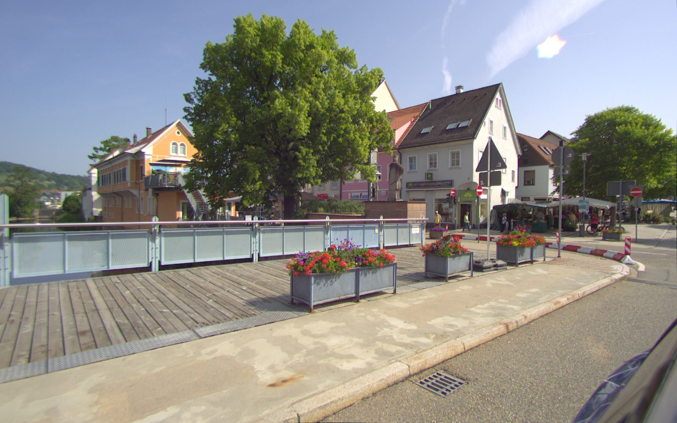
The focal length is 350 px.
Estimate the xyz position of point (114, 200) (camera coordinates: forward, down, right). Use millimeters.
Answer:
(53664, -1118, -33587)

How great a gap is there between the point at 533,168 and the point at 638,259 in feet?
101

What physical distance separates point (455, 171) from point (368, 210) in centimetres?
1868

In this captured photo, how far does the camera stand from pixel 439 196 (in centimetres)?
3215

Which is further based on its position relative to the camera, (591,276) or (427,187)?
(427,187)

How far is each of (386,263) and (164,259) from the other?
199 inches

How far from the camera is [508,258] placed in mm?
8834

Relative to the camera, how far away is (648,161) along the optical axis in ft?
88.9

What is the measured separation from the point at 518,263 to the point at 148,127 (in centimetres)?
5297

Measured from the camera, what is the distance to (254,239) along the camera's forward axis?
28.3 ft

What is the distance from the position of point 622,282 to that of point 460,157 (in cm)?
2428

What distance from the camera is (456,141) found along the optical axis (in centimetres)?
3037

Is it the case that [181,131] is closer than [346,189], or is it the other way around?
[346,189]

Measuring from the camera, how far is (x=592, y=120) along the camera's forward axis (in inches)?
1148

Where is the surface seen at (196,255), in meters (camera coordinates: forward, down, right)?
(7.76, 1.02, -3.04)

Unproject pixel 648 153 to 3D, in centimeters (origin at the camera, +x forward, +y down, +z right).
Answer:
(2645, -394, 2377)

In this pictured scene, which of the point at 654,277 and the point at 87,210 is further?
the point at 87,210

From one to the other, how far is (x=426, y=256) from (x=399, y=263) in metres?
1.63

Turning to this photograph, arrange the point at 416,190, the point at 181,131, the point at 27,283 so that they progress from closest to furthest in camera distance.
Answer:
the point at 27,283 < the point at 416,190 < the point at 181,131

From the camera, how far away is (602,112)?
91.8ft

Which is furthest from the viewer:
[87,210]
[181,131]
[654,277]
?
[87,210]

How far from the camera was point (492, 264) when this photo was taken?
786cm

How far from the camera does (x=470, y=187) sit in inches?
1210
